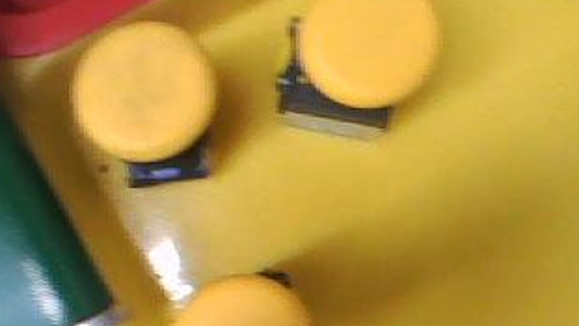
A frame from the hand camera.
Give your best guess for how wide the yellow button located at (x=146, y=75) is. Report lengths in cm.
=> About 3.8 cm, judging by the image.
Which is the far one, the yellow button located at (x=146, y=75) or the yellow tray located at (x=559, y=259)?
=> The yellow tray is further away.
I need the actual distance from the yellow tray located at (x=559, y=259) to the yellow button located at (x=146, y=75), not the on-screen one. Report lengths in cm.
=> It comes to 16.0 cm.
